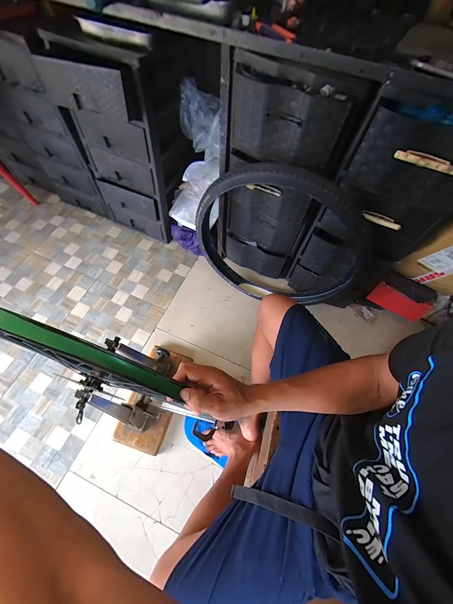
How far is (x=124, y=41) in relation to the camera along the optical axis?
2.413 feet

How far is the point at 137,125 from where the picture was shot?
86.0 centimetres

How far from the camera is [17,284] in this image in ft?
4.01

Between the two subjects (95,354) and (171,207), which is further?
(171,207)

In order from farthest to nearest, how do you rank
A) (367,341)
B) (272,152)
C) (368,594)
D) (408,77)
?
(367,341) → (272,152) → (408,77) → (368,594)

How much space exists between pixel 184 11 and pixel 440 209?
80.8cm

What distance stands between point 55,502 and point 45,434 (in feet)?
3.18

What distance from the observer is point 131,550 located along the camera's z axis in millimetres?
830

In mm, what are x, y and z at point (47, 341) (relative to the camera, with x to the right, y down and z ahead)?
(-205, 45, 285)

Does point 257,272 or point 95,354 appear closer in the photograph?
point 95,354

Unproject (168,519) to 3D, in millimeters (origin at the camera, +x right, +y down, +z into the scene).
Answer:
(-201, 747, 861)

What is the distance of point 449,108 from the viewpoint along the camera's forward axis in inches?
20.31

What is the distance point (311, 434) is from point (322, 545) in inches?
6.37

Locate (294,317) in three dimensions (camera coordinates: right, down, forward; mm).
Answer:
(185, 43, 679)

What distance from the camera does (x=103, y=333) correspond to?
1.12m

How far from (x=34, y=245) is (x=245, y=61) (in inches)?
52.01

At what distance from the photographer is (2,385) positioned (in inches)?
41.43

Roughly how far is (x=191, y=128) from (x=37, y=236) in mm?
1018

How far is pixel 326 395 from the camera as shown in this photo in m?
0.40

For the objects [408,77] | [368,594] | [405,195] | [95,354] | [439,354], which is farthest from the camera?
[405,195]

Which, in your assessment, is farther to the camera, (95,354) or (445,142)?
(445,142)

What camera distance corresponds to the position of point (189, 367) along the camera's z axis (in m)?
0.38

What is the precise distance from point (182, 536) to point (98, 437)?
56.0cm
